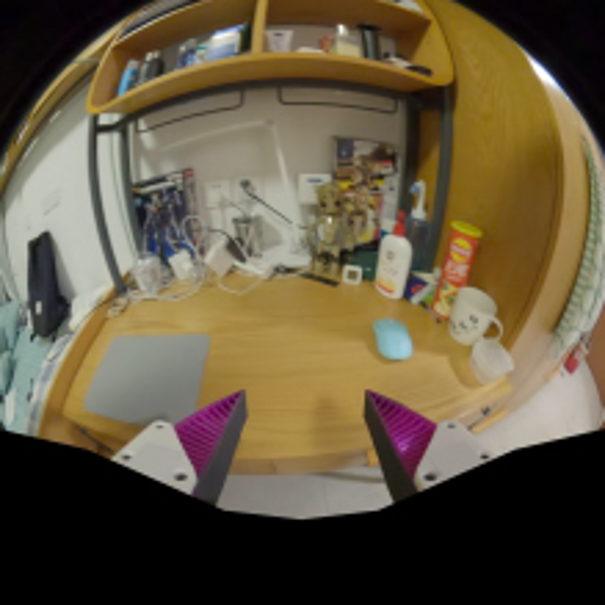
From the viewpoint of this shot, is the spot at pixel (142, 296) under 1 metre away? (yes/no) -> yes
Depth of the spot at pixel (319, 122) from the viewer? -> 0.548 metres
Estimate how far from the lens the spot at pixel (399, 164) is. -> 0.569 metres
Give me the depth of the spot at pixel (476, 346). -> 0.358 metres
For the spot at pixel (189, 153) and the spot at pixel (200, 343), which is farther from the camera? -> the spot at pixel (189, 153)
Need depth of the spot at pixel (106, 374) from the camera. -> 0.348 metres
